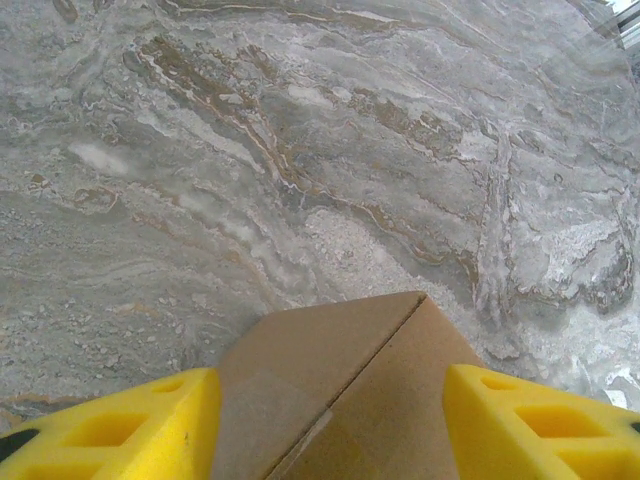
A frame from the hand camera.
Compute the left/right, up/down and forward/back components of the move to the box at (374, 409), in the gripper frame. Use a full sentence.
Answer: In the gripper frame, the offset from the fingertips to the box at (374, 409) is 1.3 centimetres to the right, 2.0 centimetres down and 1.2 centimetres forward.
